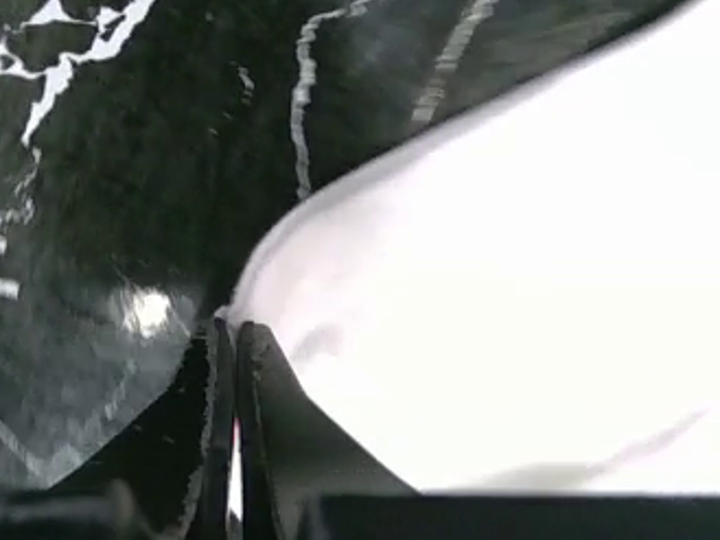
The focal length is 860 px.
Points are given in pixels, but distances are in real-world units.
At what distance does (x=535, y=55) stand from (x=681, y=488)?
0.100 m

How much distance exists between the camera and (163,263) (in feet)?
0.520

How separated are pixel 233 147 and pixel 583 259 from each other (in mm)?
69

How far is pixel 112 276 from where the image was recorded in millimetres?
158

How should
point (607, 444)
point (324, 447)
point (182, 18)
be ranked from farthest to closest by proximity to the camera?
point (607, 444), point (182, 18), point (324, 447)

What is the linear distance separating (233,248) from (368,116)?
0.035 meters

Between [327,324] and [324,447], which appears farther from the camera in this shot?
[327,324]

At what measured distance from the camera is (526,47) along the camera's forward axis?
0.502 ft

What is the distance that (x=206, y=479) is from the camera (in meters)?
0.085

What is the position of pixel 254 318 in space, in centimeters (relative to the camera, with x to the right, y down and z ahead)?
(-2.0, 0.9, 16.5)

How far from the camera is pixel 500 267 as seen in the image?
16.6 cm

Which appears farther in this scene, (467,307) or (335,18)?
(467,307)

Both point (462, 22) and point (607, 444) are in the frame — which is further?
point (607, 444)

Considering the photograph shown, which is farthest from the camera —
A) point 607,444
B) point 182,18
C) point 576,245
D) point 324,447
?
point 607,444

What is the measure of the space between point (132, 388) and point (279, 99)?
6.5 cm

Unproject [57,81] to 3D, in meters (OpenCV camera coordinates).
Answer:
(-0.052, -0.032, 0.141)

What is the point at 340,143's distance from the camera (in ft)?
0.507

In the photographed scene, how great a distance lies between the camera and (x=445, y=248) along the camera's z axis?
16.4 centimetres

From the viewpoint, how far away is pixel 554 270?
6.61 inches

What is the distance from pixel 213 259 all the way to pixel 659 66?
87 millimetres

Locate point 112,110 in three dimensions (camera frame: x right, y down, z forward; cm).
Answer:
(-4.3, -2.8, 14.5)

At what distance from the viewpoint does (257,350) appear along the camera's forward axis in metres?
0.126

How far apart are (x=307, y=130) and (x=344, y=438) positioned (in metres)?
0.072
